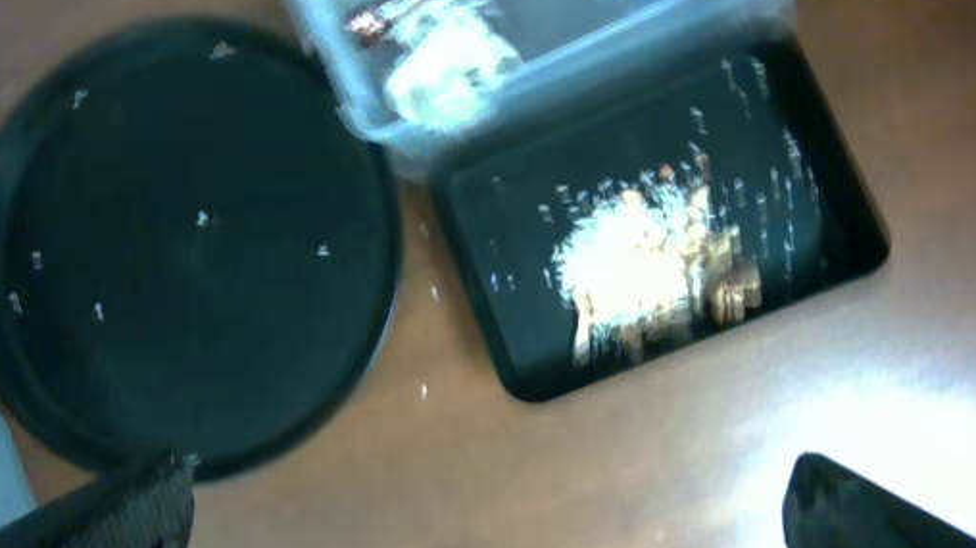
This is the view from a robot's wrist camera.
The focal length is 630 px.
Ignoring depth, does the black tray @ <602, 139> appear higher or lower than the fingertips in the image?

higher

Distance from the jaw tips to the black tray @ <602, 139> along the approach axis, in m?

0.383 m

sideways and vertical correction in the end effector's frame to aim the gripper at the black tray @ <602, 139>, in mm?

right by 84 mm and down by 43 mm

